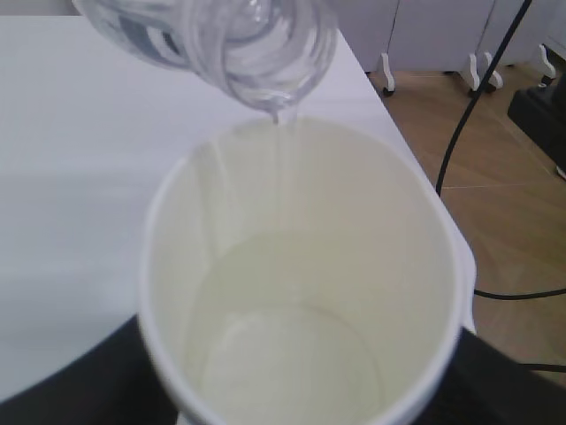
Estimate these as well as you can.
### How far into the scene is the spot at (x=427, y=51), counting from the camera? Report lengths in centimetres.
The spot at (x=427, y=51) sits about 170.3 cm away.

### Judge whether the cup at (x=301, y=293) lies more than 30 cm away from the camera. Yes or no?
No.

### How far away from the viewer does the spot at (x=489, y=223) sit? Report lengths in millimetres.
The depth is 1237 mm.

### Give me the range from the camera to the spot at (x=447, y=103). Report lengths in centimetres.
Looks like 168.9 cm.

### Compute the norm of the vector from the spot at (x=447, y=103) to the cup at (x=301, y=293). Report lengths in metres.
It's about 1.706 m.

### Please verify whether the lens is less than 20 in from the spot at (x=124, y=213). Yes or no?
Yes.

